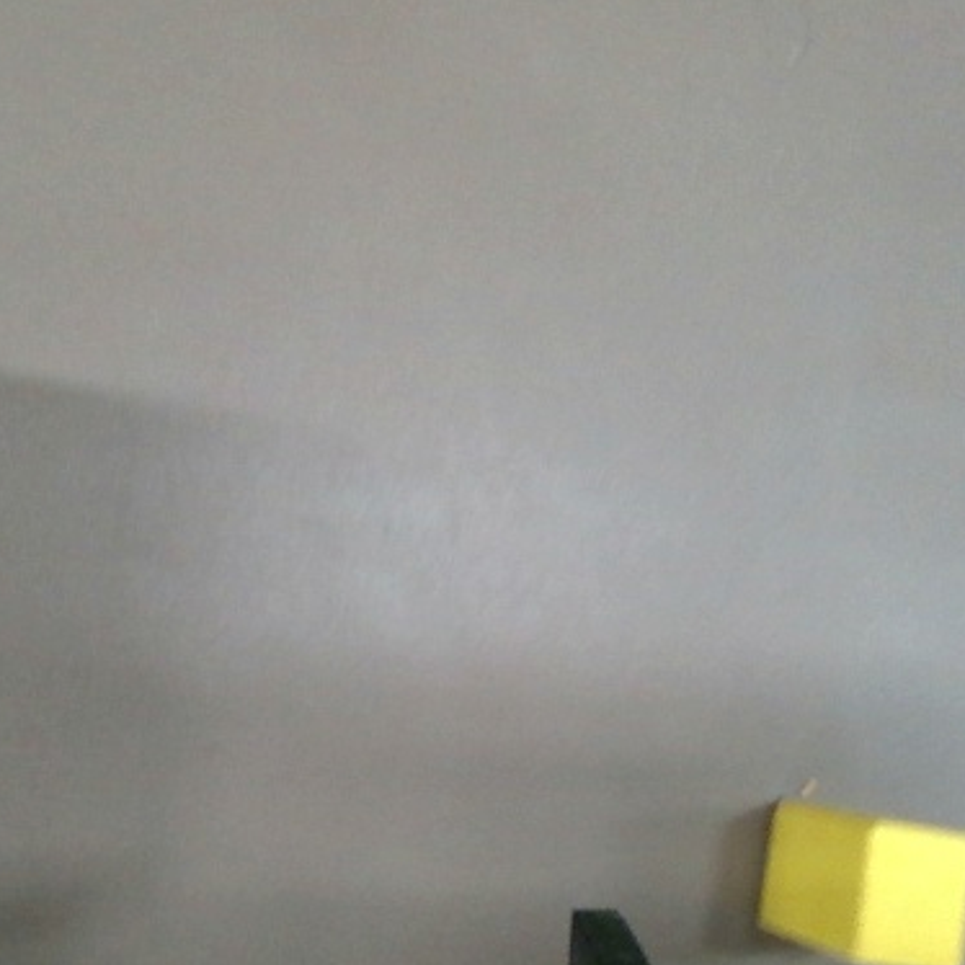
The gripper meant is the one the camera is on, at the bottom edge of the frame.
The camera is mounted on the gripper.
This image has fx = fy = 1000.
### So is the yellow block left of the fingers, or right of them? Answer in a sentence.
Aligning the TCP with the yellow block requires a shift to the right.

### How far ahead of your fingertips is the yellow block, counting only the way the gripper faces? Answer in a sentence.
To be level with the yellow block, the gripper must still advance 17.3 centimetres.

